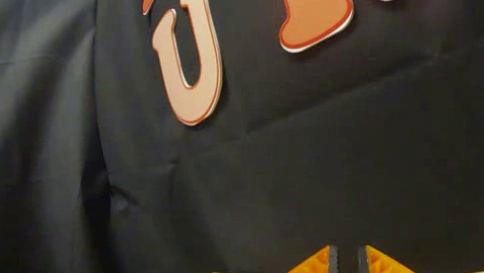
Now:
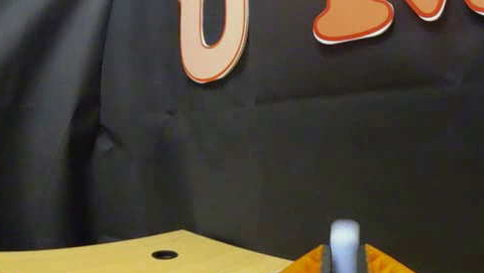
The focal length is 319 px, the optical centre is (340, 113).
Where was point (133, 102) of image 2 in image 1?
[136, 157]
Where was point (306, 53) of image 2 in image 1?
[281, 66]
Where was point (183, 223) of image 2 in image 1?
[215, 267]
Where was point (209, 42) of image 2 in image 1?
[190, 82]
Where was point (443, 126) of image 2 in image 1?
[438, 105]
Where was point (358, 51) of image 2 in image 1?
[329, 50]
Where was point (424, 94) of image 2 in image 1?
[408, 77]
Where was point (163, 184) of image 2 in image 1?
[184, 232]
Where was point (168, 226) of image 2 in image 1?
[199, 272]
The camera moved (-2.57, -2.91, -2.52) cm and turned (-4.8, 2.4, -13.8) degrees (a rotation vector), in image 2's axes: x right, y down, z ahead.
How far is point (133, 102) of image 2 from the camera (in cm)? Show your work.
In image 1: (136, 157)
Lens distortion: too large to triangulate
Depth ≈ 67.4 cm
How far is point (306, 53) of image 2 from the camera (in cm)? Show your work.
In image 1: (281, 66)
Lens distortion: too large to triangulate
Depth ≈ 42.6 cm
